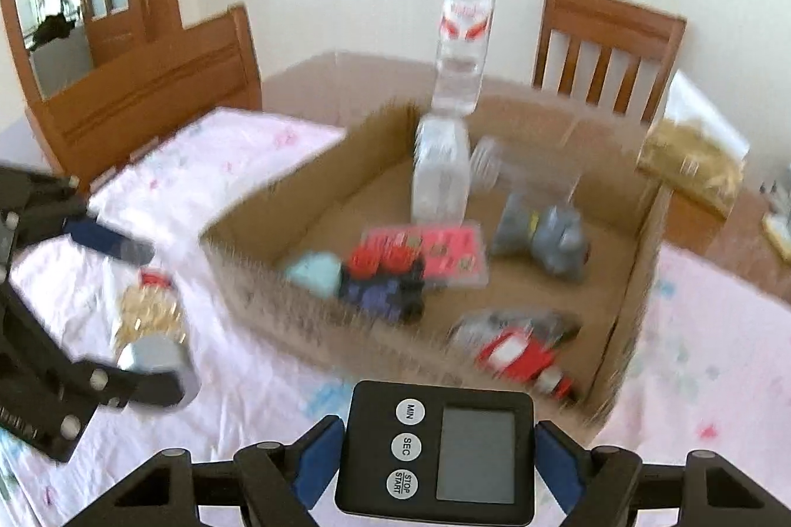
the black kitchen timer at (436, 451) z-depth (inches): 5
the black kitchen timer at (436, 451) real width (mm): 53
